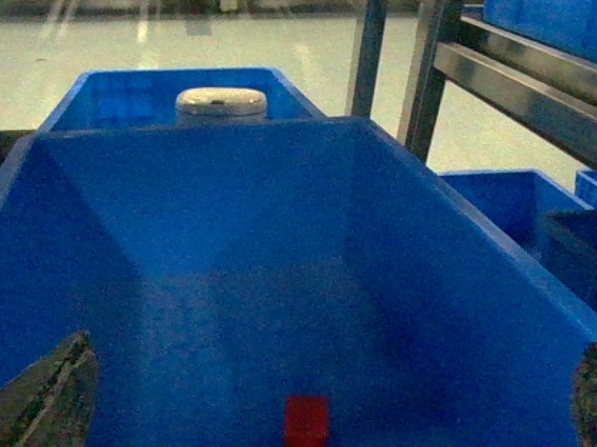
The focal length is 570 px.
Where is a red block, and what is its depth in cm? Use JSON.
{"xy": [306, 434], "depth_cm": 39.5}
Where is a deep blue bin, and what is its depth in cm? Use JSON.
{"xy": [106, 99], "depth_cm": 97.1}
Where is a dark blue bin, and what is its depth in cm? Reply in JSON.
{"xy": [242, 266], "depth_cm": 65.5}
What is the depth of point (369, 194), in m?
0.59
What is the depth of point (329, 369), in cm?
51.3
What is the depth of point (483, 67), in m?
0.81
